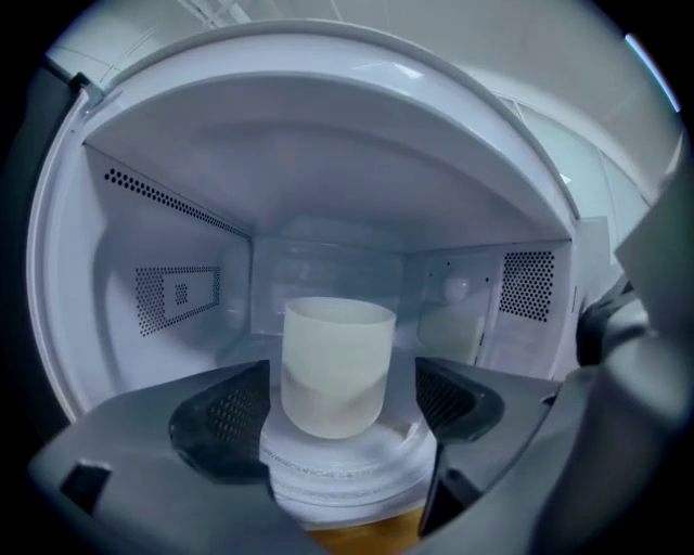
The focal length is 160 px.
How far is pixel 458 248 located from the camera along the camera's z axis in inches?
7.35

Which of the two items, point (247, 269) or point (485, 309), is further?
point (247, 269)

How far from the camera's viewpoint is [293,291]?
0.966ft

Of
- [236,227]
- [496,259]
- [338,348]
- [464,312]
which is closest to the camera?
[338,348]

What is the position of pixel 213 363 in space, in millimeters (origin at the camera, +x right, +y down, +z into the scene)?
(-162, 103, 152)

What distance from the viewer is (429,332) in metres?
0.224

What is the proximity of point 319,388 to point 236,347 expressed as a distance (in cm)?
20.2

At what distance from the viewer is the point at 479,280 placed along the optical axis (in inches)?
5.97

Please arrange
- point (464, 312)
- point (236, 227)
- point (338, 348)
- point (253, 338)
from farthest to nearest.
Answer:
point (253, 338) > point (236, 227) > point (464, 312) > point (338, 348)

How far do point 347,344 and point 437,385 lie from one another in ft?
0.163

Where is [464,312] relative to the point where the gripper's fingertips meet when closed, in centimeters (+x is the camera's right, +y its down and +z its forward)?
(13.1, -1.3, 5.8)

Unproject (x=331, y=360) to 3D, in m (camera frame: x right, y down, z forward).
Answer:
(-0.009, 0.046, 0.086)

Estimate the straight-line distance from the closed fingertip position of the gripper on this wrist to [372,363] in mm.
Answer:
17

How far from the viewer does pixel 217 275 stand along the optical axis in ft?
0.666

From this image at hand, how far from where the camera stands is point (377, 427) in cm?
10.8

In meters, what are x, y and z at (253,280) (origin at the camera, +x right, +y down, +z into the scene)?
(-0.171, 0.003, 0.274)

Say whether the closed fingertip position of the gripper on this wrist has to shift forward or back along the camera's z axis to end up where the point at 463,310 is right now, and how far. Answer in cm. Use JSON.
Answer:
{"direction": "forward", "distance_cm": 6.0}

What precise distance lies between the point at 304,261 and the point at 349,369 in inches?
9.13

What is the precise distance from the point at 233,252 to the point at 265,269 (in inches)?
2.60

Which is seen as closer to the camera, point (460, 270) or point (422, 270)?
point (460, 270)

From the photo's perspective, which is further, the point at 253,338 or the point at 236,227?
the point at 253,338

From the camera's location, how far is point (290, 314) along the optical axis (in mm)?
93

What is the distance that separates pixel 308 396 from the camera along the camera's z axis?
8.8cm

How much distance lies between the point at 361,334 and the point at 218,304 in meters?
0.230

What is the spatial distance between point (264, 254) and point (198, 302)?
0.464ft

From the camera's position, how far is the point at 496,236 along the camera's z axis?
0.371ft

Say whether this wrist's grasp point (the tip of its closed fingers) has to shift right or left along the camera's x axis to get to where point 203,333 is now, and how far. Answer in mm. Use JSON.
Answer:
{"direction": "left", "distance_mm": 189}
